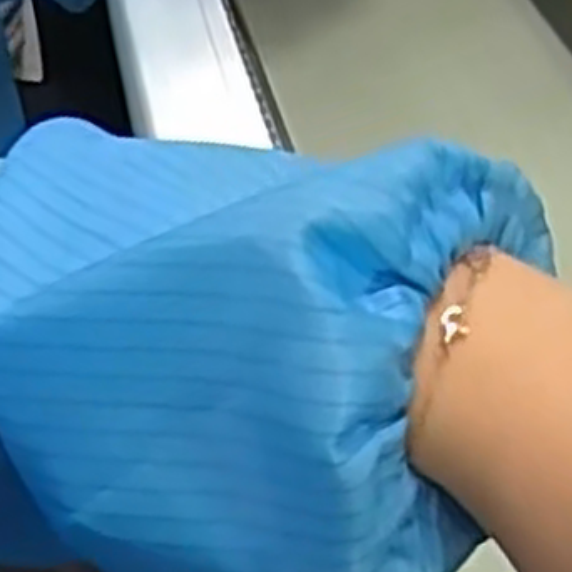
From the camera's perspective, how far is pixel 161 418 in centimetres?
24.0

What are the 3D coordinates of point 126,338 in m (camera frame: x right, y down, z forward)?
(-0.030, 0.010, 0.239)

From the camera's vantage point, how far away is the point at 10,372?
0.250m

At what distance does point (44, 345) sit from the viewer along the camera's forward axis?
0.245 m

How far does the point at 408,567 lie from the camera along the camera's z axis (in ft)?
0.818

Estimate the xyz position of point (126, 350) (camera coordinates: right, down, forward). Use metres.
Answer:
(-0.030, 0.012, 0.240)

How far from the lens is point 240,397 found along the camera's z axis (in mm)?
232

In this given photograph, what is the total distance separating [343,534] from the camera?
0.225 metres

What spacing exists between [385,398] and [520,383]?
27 millimetres

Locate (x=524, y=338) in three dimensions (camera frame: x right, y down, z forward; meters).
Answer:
(0.046, 0.010, 0.237)

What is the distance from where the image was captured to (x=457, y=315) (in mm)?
236

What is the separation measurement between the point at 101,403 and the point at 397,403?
58 millimetres

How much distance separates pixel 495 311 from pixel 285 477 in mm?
52

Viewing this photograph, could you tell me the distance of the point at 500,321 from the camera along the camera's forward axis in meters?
0.239

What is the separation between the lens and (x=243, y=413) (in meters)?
0.232
